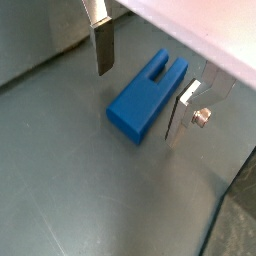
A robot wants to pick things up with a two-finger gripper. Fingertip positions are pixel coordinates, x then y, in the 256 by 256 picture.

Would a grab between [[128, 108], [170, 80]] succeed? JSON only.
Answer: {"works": false, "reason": "too_narrow"}

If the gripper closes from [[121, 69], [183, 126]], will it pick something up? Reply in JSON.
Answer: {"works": true}

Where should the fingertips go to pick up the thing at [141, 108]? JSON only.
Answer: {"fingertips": [[128, 77], [176, 111]]}

